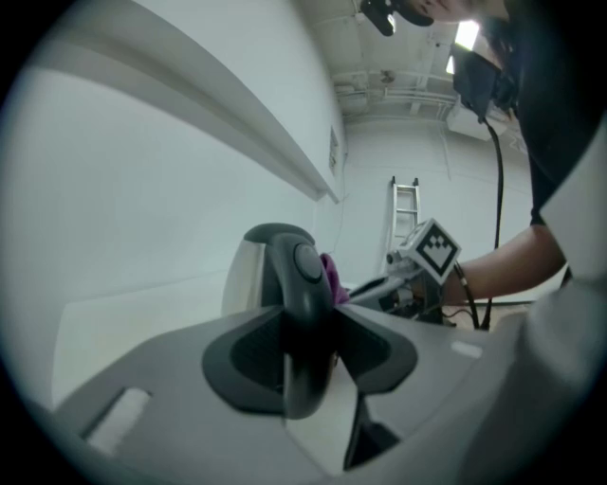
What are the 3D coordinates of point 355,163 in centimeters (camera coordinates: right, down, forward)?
(76.5, -112.5, 190.9)

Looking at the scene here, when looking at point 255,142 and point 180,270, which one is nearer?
point 180,270

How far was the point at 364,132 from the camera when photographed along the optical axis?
5.935 feet

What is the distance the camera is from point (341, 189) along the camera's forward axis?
1.913 meters

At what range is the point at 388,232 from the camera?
69.98 inches

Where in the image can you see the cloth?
(329, 278)

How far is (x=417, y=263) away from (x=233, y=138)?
71.3 centimetres

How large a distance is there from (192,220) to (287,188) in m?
0.669

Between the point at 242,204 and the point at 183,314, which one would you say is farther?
the point at 242,204

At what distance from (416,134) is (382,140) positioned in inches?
21.52

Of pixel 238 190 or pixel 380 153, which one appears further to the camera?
pixel 380 153

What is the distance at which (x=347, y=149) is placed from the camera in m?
1.937

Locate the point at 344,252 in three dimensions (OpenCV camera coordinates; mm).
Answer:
(592, 190, 2000)

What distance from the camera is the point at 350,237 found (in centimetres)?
196.7

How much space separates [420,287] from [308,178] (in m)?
1.206

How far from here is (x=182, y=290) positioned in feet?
1.362

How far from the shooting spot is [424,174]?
153.0 cm

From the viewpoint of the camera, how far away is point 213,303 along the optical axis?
0.547 meters
